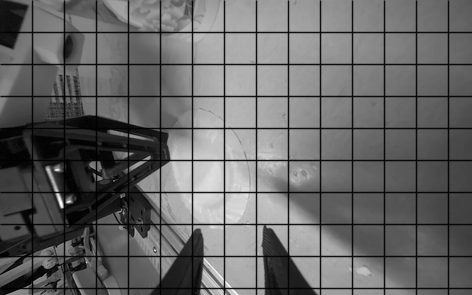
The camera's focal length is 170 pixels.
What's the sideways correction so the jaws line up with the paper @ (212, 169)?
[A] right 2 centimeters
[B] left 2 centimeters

B

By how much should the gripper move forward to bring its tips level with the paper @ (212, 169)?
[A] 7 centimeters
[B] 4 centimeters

A

